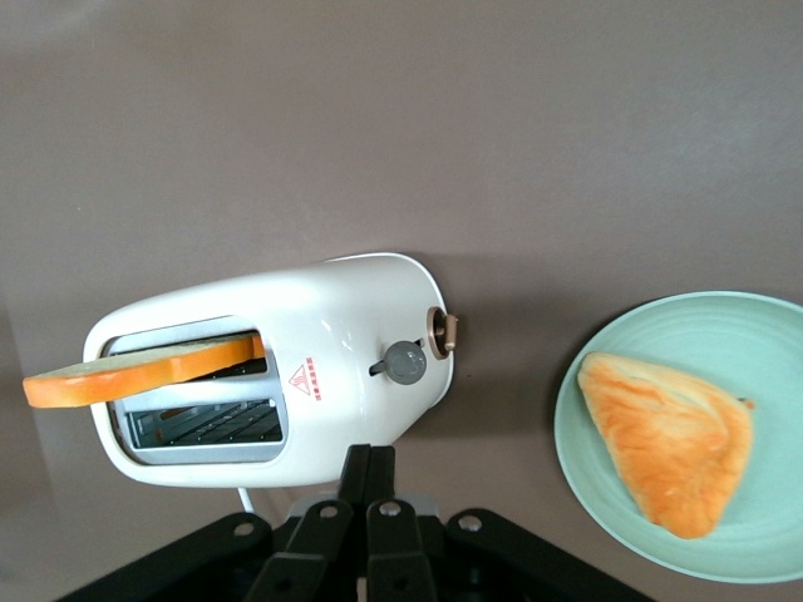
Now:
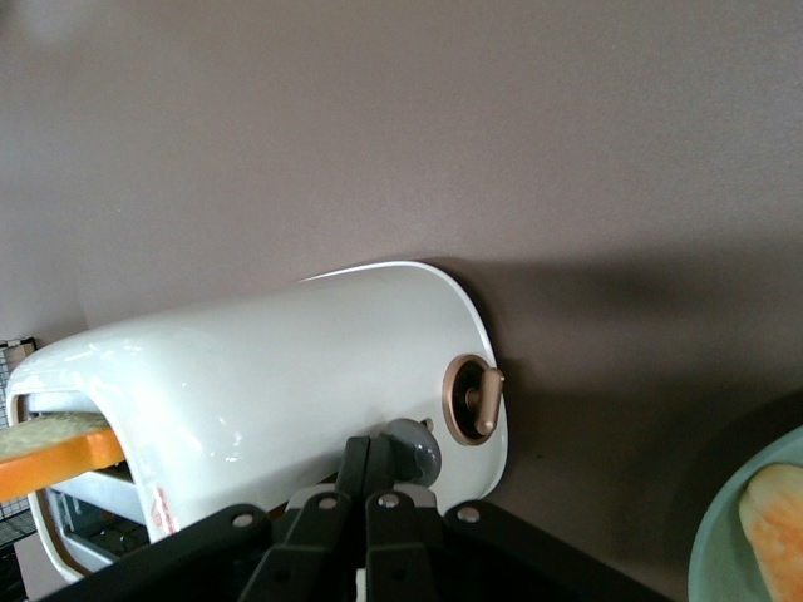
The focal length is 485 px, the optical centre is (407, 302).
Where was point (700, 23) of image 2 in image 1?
[556, 134]
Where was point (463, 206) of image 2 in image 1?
[423, 219]
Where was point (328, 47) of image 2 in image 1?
[325, 106]
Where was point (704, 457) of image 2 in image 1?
[560, 359]
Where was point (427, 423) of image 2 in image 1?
[419, 342]
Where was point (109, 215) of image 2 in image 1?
[67, 213]
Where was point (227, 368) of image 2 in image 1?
[337, 296]
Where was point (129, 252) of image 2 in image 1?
[91, 248]
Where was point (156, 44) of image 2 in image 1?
[149, 74]
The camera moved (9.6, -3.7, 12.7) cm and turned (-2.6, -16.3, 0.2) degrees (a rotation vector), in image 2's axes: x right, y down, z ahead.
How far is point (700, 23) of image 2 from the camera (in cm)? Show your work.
Match in image 1: (556, 134)
Lens distortion: small
With the camera's turn undone = (556, 134) rotated by (2.6, 16.3, -0.2) degrees = (731, 81)
Shift in y = 81 − 23 = 58 px
Pixels from centre = 81 − 302 = -221 px
Depth = (focal length × move down − pixels from centre × move ahead) / shift = (485 × (-3.7) − (-221) × 12.7) / 58 = (-1794.5 − (-2806.7)) / 58 = 1012.2 / 58 = 17.5 cm
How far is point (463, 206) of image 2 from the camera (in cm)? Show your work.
Match in image 1: (423, 219)
Lens distortion: small
With the camera's turn undone = (423, 219) rotated by (2.6, 16.3, -0.2) degrees = (567, 191)
Shift in x = 567 − 463 = 104 px
Pixels from centre = 567 − 407 = 160 px
Depth = (focal length × move right − pixels from centre × move ahead) / shift = (485 × 9.6 − 160 × 12.7) / 104 = (4656 − 2032) / 104 = 2624 / 104 = 25.2 cm
